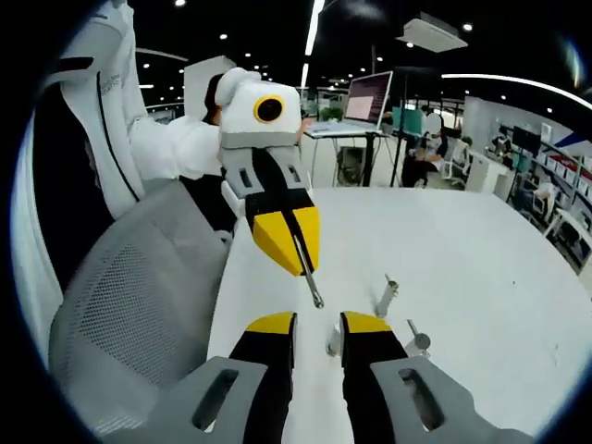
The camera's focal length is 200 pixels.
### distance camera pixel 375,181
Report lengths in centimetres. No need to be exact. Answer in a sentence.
The camera sees pixel 375,181 at a depth of 215 cm.

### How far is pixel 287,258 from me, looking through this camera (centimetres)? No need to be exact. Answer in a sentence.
Pixel 287,258 is at a depth of 12 cm.

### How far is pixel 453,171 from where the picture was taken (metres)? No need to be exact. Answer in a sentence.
The estimated depth of pixel 453,171 from the camera is 2.43 m.

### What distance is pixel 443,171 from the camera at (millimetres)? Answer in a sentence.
The distance between the lens and pixel 443,171 is 1995 mm.

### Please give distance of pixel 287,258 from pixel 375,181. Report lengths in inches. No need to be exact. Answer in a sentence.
The straight-line distance between pixel 287,258 and pixel 375,181 is 88 in.

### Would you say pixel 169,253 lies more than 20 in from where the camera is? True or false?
False

